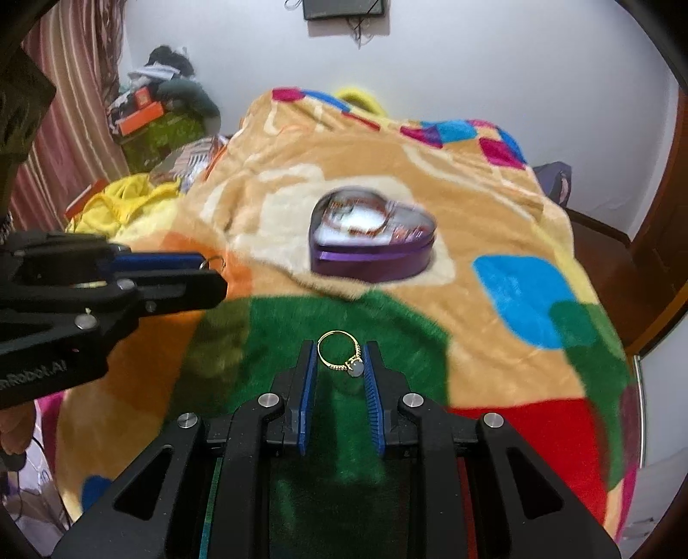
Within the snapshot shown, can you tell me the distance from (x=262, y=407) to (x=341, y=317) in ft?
0.323

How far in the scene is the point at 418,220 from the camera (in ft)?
0.679

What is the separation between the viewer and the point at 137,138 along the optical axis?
109.2cm

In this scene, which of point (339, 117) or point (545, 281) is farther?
point (339, 117)

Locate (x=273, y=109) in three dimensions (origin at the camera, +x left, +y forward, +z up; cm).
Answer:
(15.9, 56.1, 44.9)

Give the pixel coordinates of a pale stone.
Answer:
[355, 369]

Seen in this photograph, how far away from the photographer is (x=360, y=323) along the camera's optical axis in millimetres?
163

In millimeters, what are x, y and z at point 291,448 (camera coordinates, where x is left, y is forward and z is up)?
(13, 65, -47)

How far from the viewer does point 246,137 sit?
54.0cm

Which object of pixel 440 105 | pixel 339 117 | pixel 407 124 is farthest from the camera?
pixel 440 105

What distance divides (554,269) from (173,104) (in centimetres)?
184.2

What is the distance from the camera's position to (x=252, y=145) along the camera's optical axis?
52.0cm

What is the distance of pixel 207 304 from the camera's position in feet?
0.363

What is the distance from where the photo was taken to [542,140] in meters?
0.942

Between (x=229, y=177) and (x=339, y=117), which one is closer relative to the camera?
(x=229, y=177)

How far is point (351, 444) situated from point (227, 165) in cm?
58.8

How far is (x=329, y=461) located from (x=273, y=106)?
2.386ft

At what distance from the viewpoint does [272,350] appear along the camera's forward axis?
0.152m
